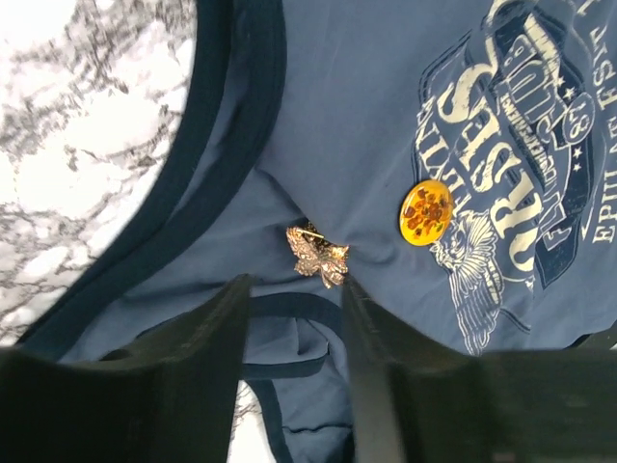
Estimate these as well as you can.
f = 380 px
Prompt: With image x growing to the right, if the target is the brooch at (317, 256) and the gripper is at the badge at (425, 211), is the error (target x minus gripper x) positive or negative?
Response: Negative

Prompt: If the picture were reflected across its vertical centre line, is the brooch at (317, 256) then to the right or left of the badge at (425, 211)?
Response: Right

